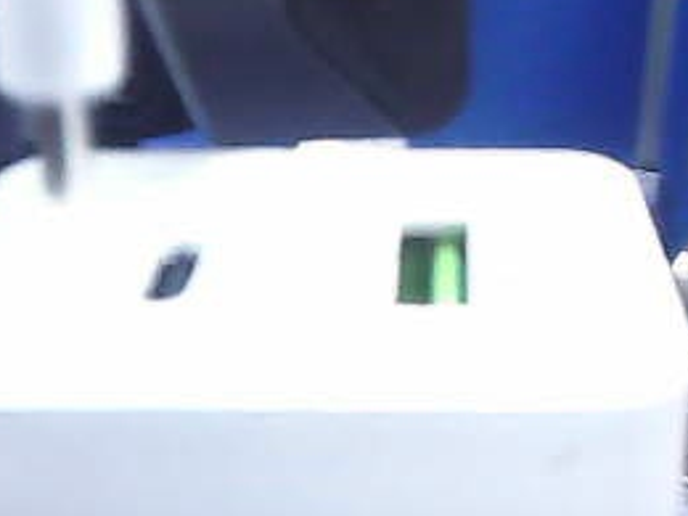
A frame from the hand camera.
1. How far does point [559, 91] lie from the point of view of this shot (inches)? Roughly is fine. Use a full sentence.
Along the camera's viewing axis, point [559, 91] is 35 in out.
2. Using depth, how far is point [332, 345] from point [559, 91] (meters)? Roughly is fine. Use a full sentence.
Taking depth into account, point [332, 345] and point [559, 91] are 0.84 m apart.
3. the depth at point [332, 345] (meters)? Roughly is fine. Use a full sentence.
The z-distance from the camera to point [332, 345] is 0.07 m.
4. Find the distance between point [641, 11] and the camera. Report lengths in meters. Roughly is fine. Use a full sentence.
Along the camera's viewing axis, point [641, 11] is 0.88 m out.
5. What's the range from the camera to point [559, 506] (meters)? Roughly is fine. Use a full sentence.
The distance from the camera to point [559, 506] is 0.07 m.
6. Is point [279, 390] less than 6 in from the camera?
yes
